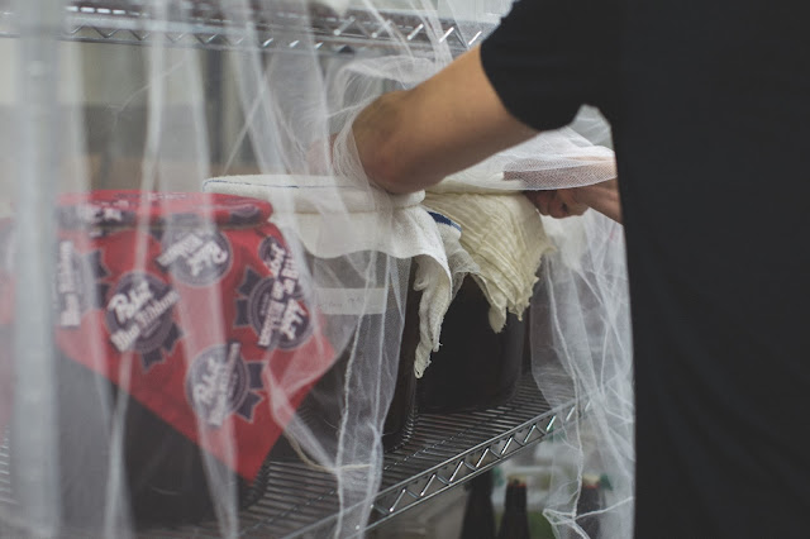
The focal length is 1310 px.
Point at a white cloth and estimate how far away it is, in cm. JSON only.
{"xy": [360, 230], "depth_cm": 182.2}
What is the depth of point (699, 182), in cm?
154.7
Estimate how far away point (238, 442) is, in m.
1.62
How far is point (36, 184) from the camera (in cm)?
139.2
